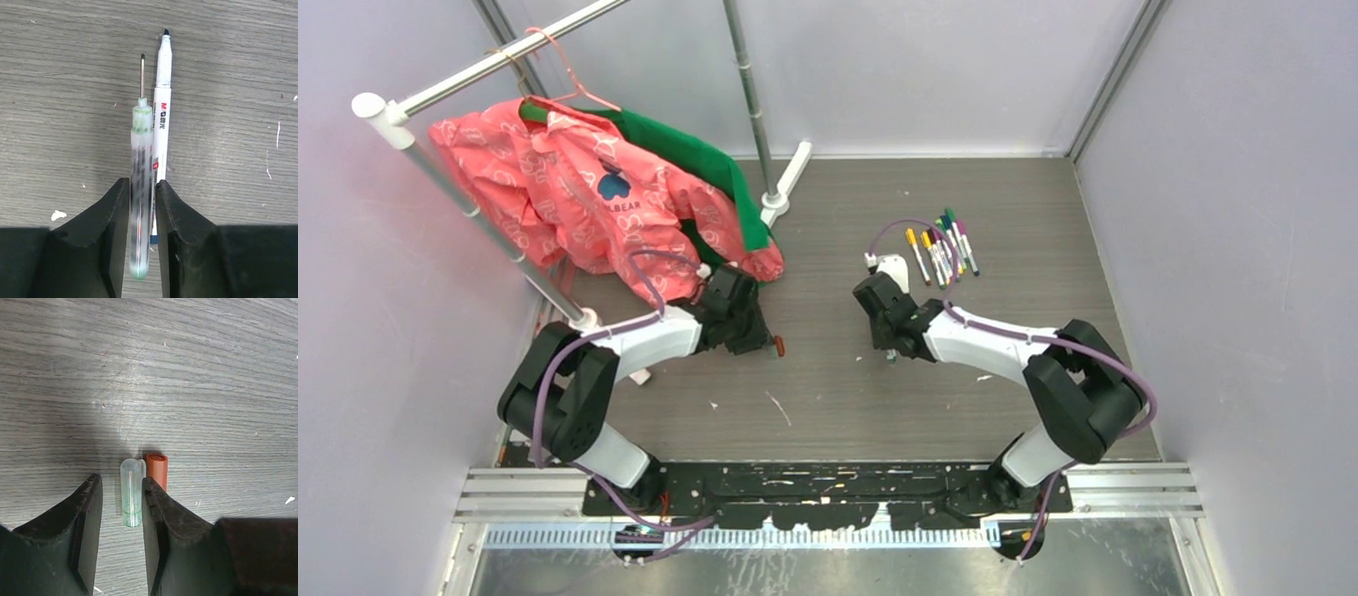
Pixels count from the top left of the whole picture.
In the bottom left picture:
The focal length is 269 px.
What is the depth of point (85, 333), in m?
0.12
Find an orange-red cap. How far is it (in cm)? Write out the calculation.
Location: (157, 470)
Endpoints: (146, 471), (167, 471)
Size in pixels = 167 - 146 = 21 px
Actual size ~ 1.2 cm
Distance from the camera = focal length * actual size / size in pixels = 269 * 1.2 / 21 = 15.4 cm
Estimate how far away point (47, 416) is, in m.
0.12
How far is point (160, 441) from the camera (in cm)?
15.5
